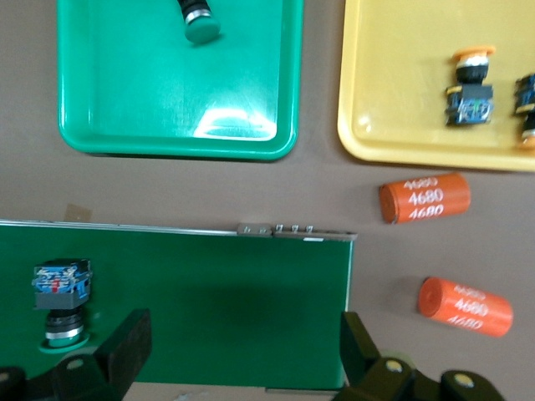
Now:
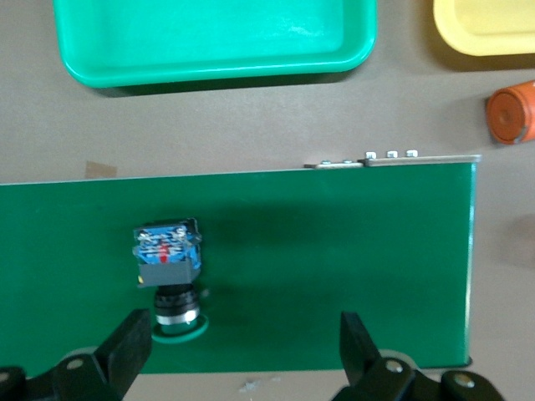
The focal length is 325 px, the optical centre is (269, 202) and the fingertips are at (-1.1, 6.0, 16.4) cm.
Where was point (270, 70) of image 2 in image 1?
[217, 153]
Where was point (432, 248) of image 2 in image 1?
[318, 301]
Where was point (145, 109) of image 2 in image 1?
[120, 168]
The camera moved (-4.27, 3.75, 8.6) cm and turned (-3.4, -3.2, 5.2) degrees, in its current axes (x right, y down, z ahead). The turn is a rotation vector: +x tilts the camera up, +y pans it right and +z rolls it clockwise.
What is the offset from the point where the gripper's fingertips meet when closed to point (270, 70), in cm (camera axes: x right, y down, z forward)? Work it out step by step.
Match in image 1: (217, 153)
Lens distortion: small
Without the rotation = (217, 153) rotated by (3.4, 3.2, -5.2) degrees = (230, 138)
Parallax in y = 138 - 70 = 68 px
Pixels from centre = 138 - 202 = -64 px
Depth = (focal length * move down - pixels from centre * move ahead) / parallax = (325 * 3.75 - (-64) * 8.6) / 68 = (1218.75 - (-550.4)) / 68 = 1769.15 / 68 = 26.0 cm
Right of the camera = (x - centre x) * depth / focal length = (270 - 269) * 26.0 / 325 = 0.1 cm
Down from the camera = (y - centre y) * depth / focal length = (70 - 202) * 26.0 / 325 = -10.6 cm
Offset = (right, down, depth) - fingertips = (0.1, -10.6, 26.0) - (-1.1, 6.0, 16.4) = (1.2, -16.6, 9.6) cm
Is that point where the fingertips would close? no
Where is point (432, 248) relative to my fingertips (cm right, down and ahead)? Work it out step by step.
Match in image 1: (318, 301)
Lens distortion: small
Without the rotation = (318, 301) rotated by (3.4, 3.2, -5.2) degrees = (344, 276)
Parallax in x = 344 - 432 = -88 px
Pixels from centre = 344 - 269 = 75 px
Depth = (focal length * move right - pixels from centre * move ahead) / parallax = (325 * (-4.27) - 75 * 8.6) / (-88) = (-1387.75 - 645) / (-88) = -2032.75 / (-88) = 23.1 cm
Right of the camera: about 11.7 cm
Down from the camera: about 3.4 cm
Offset = (right, down, depth) - fingertips = (11.7, 3.4, 23.1) - (-1.1, 6.0, 16.4) = (12.8, -2.6, 6.7) cm
Is that point where the fingertips would close? no
